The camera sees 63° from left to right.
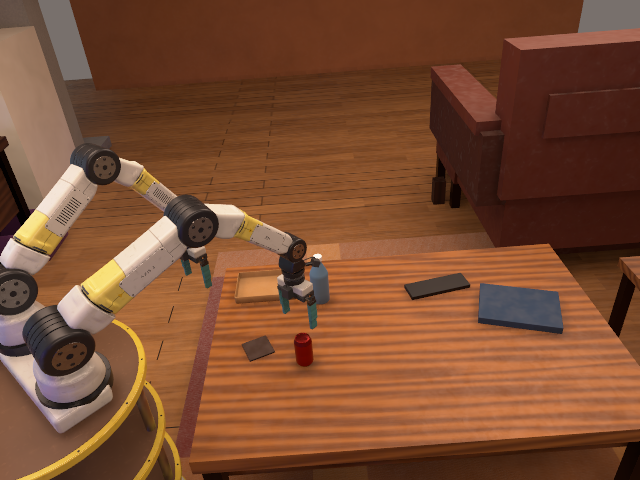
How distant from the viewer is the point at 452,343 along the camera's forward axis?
1.943 metres

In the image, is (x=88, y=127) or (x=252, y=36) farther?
(x=252, y=36)

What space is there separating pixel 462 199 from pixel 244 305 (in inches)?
85.59

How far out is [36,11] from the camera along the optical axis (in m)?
4.279

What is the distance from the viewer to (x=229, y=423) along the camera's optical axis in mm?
1707

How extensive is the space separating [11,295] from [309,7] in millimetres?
5947

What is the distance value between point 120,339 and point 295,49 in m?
5.885

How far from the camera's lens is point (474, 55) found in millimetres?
6812

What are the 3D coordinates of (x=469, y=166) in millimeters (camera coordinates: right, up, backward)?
(780, 384, -2748)

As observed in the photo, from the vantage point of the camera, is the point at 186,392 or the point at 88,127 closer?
the point at 186,392

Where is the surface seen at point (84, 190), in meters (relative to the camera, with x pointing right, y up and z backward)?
(-0.632, 0.133, -1.412)

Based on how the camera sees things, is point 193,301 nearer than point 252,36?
Yes

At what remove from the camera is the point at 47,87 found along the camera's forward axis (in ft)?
13.791

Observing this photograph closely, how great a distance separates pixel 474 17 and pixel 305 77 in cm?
222.9

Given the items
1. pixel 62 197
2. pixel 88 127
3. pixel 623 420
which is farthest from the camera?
pixel 88 127

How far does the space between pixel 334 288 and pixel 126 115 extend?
459.3cm

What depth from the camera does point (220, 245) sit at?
3510 mm

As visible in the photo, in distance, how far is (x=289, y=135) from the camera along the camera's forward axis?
5093 millimetres

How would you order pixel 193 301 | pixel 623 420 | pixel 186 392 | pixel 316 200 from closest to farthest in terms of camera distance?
pixel 623 420
pixel 186 392
pixel 193 301
pixel 316 200

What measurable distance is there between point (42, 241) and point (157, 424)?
1.941 ft

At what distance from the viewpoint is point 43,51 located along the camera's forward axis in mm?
4343

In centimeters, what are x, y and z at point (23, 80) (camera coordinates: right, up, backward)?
(-217.3, 116.9, -385.9)

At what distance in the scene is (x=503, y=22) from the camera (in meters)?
6.607
